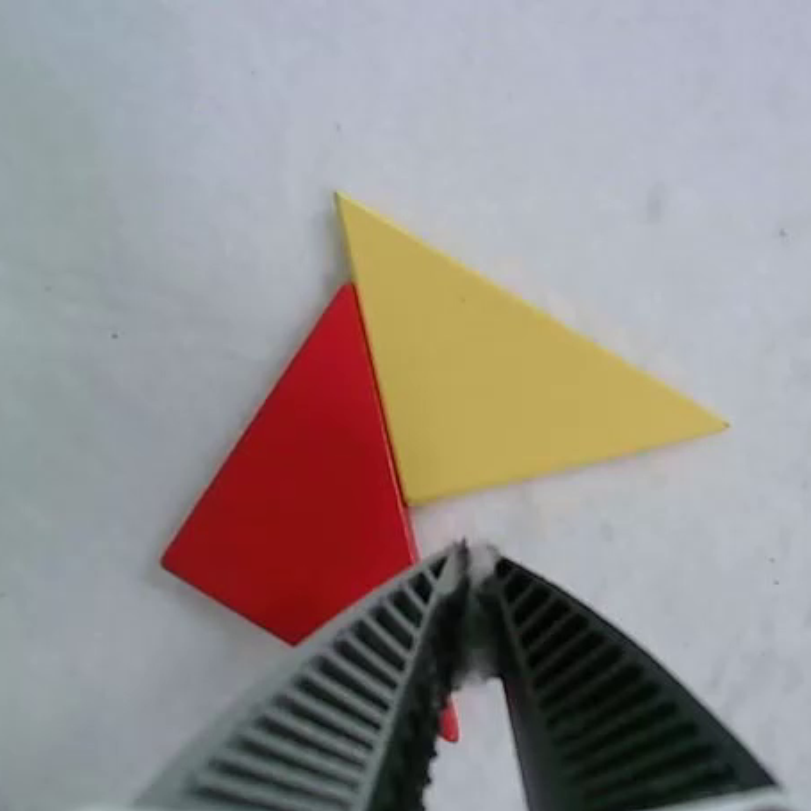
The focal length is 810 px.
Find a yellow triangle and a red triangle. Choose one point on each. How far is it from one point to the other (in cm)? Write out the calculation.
Yellow triangle: pixel (489, 373), depth ≈ 15.6 cm
Red triangle: pixel (300, 491), depth ≈ 15.9 cm
Difference in the image plane ≈ 4.4 cm
Depth difference = 15.9 - 15.6 = 0.3 cm
Straight-line distance = √(difference in the image plane² + depth difference²) = √(4.4² + 0.3²) = 4.4 cm
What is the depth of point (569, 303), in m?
0.16
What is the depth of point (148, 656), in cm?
15.9
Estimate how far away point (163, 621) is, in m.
0.16
